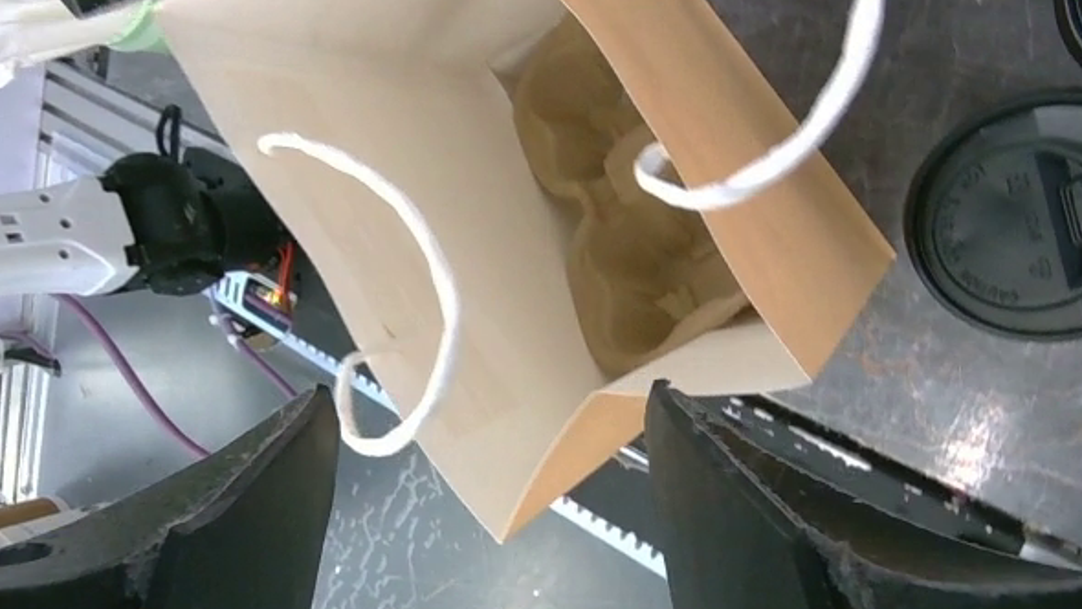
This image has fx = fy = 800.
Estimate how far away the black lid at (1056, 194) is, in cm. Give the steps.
Physical size ~ 8.5 cm
Opposite edges: (1056, 92), (1056, 338)
Size in pixels = 338 - 92 = 246 px
Distance from the camera = focal length * physical size / size in pixels = 800 * 8.5 / 246 = 27.6 cm
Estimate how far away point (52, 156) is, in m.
0.76
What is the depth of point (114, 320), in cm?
75.3
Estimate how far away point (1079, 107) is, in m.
0.27
